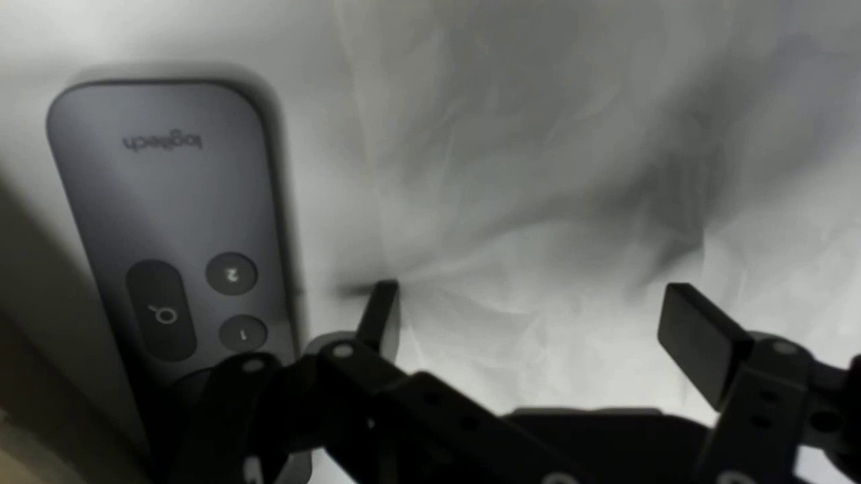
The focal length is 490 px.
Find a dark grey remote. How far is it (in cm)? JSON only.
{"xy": [175, 202], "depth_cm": 12.2}
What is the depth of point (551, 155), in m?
0.148
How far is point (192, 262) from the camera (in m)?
0.129
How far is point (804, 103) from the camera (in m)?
0.160
